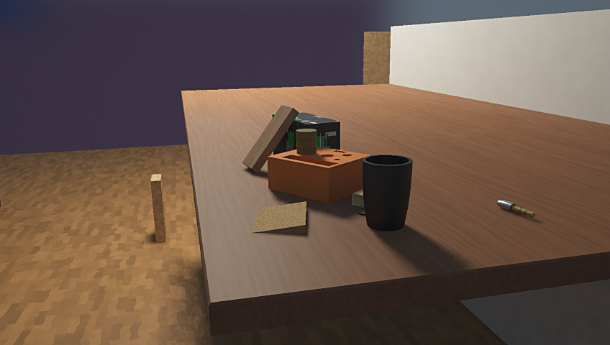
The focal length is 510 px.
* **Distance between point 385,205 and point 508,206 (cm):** 17.1 cm
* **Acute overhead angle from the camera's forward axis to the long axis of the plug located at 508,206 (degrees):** 26 degrees
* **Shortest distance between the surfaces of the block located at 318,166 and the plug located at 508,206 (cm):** 17.3 cm
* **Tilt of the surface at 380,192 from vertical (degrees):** 3 degrees
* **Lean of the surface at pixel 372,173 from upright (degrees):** 1 degree
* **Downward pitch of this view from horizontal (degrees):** 14 degrees
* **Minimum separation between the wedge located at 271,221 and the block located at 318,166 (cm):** 3.3 cm
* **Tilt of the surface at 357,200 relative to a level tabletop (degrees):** 90 degrees
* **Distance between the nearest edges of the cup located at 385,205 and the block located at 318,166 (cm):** 7.5 cm
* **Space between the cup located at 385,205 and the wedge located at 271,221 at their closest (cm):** 6.7 cm
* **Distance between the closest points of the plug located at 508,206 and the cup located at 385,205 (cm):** 13.2 cm
